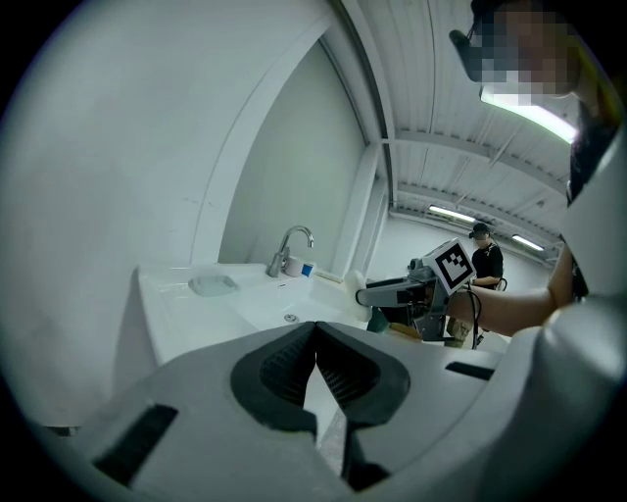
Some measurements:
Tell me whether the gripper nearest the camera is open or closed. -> The gripper is closed, with the tips of its jaws touching.
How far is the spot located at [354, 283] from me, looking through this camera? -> 239 millimetres
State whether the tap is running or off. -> The tap looks to be off, as no water can be seen coming from it.
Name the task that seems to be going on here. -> Handling items or cleaning at a sink
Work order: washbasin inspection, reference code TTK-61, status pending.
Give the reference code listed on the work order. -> The reference code is TTK-61.
